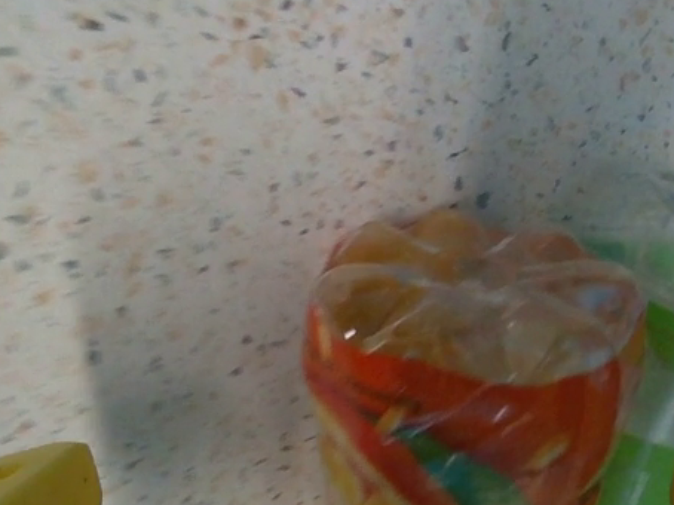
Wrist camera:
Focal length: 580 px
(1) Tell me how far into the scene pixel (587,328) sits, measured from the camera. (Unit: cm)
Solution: About 9.1cm from the camera.
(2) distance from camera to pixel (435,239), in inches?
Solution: Looks like 4.8in.
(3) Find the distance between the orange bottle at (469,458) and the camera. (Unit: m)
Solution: Its depth is about 0.088m.
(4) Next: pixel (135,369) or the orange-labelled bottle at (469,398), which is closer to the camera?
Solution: The orange-labelled bottle at (469,398) is closer.
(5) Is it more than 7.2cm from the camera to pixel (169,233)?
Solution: Yep.
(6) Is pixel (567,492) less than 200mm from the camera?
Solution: Yep.
